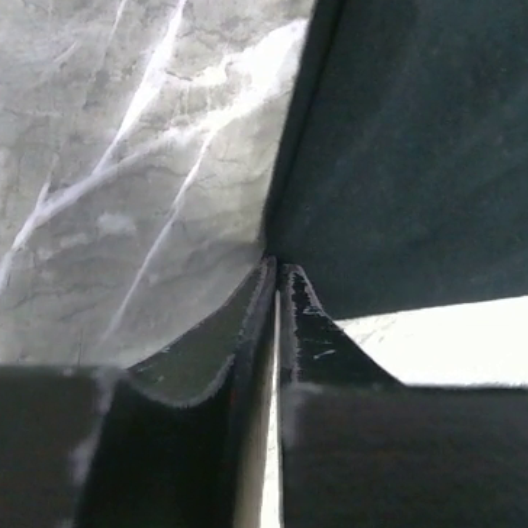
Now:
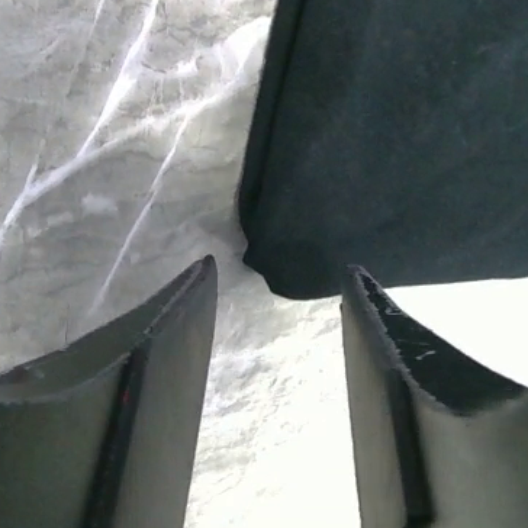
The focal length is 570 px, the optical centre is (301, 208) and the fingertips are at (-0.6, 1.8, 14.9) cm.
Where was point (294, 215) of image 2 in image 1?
[316, 234]
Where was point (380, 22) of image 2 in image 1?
[427, 29]
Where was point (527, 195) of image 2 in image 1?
out of view
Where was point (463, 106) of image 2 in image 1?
[508, 116]
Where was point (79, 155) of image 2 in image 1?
[95, 172]
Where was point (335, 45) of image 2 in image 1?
[374, 53]
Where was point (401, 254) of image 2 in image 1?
[432, 273]
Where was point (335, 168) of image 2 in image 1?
[367, 184]
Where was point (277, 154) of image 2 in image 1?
[301, 169]
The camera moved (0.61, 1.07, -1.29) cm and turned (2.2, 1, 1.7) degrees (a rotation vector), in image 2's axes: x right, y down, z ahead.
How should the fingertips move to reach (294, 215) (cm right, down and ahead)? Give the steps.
In image 1: (316, 234)
Lens distortion: small
Without the rotation = (316, 234) rotated by (-2.2, -1, -1.7) degrees = (307, 256)
Shift in y = 256 - 215 = 41 px
Pixels from centre = 256 - 208 = 48 px
Depth = (focal length · move down - pixels from centre · move ahead) / shift = (570 · 1.07 - 48 · (-1.29)) / 41 = (609.9 - (-61.92)) / 41 = 671.82 / 41 = 16.4 cm
Right of the camera = (x - centre x) · depth / focal length = (294 - 301) · 16.4 / 570 = -0.2 cm
Down from the camera = (y - centre y) · depth / focal length = (215 - 208) · 16.4 / 570 = 0.2 cm
From the fingertips = (right, down, depth) - fingertips = (-0.2, 0.2, 16.4) - (-0.6, 1.8, 14.9) = (0.4, -1.6, 1.5) cm
Is that point where the fingertips would close? no
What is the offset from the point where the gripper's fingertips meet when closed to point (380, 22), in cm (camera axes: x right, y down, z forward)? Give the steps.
In image 1: (427, 29)
Lens distortion: small
Without the rotation = (427, 29) rotated by (-2.2, -1, -1.7) degrees = (410, 50)
Shift in x = 410 - 380 = 30 px
Pixels from centre = 410 - 301 = 109 px
Depth = (focal length · move right - pixels from centre · move ahead) / shift = (570 · 0.61 - 109 · (-1.29)) / 30 = (347.7 - (-140.61)) / 30 = 488.31 / 30 = 16.3 cm
Right of the camera = (x - centre x) · depth / focal length = (380 - 301) · 16.3 / 570 = 2.3 cm
Down from the camera = (y - centre y) · depth / focal length = (22 - 208) · 16.3 / 570 = -5.3 cm
From the fingertips = (right, down, depth) - fingertips = (2.3, -5.3, 16.3) - (-0.6, 1.8, 14.9) = (2.9, -7.1, 1.4) cm
Is that point where the fingertips would close? no
